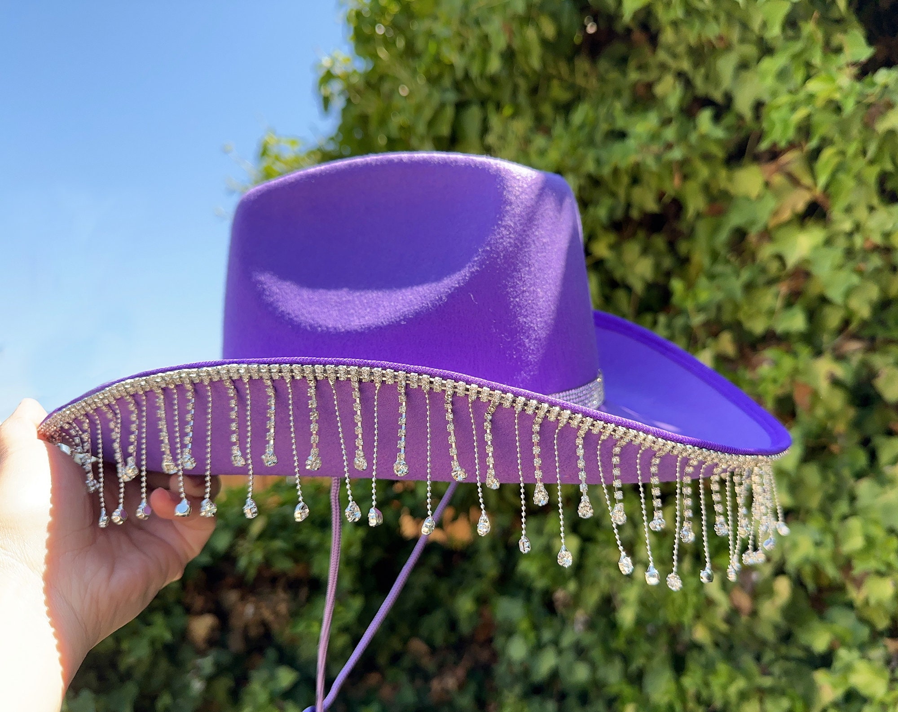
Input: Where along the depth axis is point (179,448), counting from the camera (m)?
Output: Its depth is about 0.353 metres.
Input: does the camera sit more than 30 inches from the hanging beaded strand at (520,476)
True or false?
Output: false
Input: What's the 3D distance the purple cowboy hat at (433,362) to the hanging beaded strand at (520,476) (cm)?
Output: They're about 6.7 centimetres apart.
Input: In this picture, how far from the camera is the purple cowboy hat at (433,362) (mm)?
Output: The depth is 346 millimetres.
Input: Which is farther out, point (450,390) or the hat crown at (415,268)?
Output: The hat crown at (415,268) is further away.
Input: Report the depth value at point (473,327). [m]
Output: Roughly 0.352 metres.
